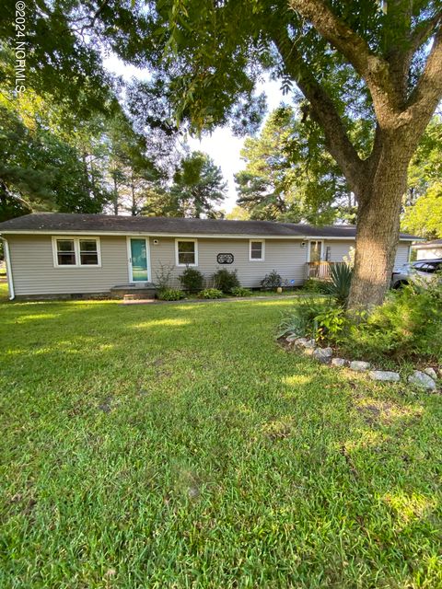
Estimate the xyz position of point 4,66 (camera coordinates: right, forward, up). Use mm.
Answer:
(-4421, 5320, 4647)

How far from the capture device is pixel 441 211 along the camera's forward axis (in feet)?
55.4

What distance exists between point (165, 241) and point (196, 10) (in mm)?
8643

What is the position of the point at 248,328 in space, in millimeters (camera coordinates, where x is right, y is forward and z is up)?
(560, 5383, -693)

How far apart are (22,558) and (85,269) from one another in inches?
393

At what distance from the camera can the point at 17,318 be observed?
21.1 ft

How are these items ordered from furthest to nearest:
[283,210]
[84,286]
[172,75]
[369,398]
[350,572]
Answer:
[283,210]
[84,286]
[172,75]
[369,398]
[350,572]

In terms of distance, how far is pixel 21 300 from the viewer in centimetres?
927

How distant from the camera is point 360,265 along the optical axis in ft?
13.2

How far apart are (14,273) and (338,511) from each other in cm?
1133

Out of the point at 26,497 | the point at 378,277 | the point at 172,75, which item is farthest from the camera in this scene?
the point at 172,75

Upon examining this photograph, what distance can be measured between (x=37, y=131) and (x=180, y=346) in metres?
10.4

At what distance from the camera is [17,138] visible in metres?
12.8

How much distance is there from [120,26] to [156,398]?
6.51m

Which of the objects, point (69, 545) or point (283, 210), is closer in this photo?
point (69, 545)

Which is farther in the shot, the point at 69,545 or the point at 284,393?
the point at 284,393

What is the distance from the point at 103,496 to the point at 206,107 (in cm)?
489

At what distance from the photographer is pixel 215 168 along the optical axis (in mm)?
25578

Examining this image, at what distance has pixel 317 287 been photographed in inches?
225

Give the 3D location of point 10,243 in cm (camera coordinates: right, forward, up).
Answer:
(-738, 916, 179)

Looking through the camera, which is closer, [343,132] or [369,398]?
[369,398]

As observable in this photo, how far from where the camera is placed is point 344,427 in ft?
7.34

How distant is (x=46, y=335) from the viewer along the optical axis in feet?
16.3
